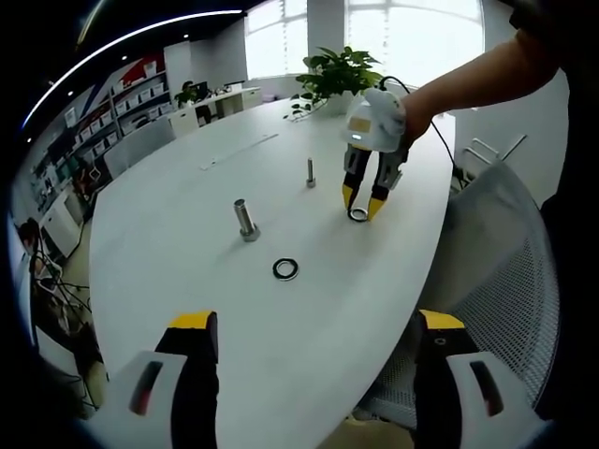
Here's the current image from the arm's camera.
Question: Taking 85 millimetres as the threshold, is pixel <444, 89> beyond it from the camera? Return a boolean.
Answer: True

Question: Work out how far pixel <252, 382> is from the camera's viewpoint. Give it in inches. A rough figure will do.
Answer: 6

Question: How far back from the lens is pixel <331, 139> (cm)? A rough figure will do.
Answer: 58

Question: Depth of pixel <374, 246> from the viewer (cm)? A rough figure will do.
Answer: 28

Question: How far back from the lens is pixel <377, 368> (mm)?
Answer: 163

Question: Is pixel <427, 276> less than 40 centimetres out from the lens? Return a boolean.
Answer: True

